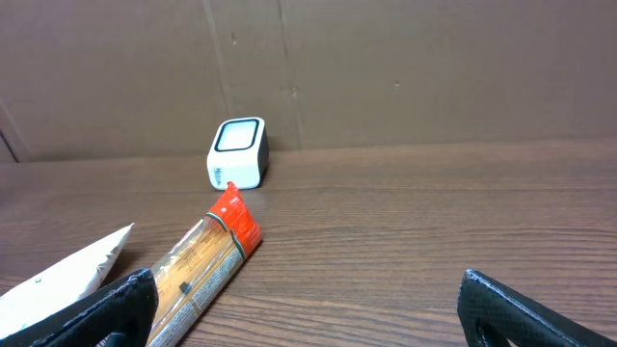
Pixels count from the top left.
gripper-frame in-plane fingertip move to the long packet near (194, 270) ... Left: 4 inches, down: 5 inches
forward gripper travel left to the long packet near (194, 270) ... 6 inches
